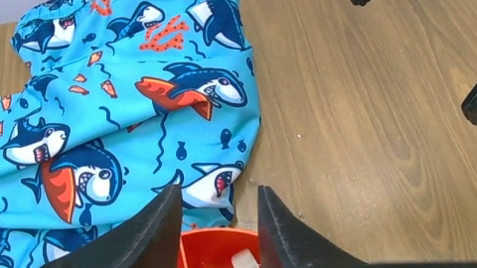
What's the straight-line gap from fingertip to the shark-print cloth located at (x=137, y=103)?
17.0 centimeters.
